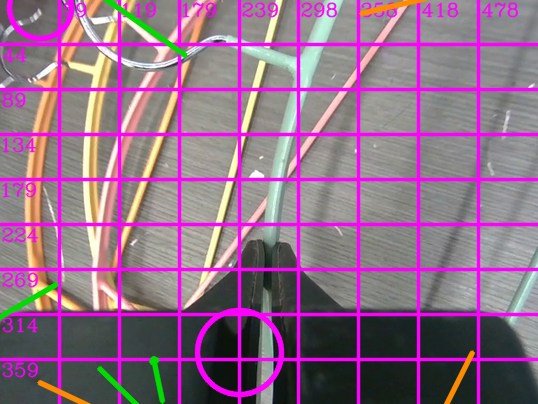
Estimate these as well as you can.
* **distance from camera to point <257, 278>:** 10.2 centimetres
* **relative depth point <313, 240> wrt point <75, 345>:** 20.2 centimetres
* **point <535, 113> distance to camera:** 20.2 centimetres
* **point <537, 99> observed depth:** 20.2 centimetres
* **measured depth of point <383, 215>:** 22.3 centimetres
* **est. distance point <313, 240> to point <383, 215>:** 4.7 centimetres
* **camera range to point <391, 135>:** 22.4 centimetres
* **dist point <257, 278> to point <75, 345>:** 7.1 centimetres
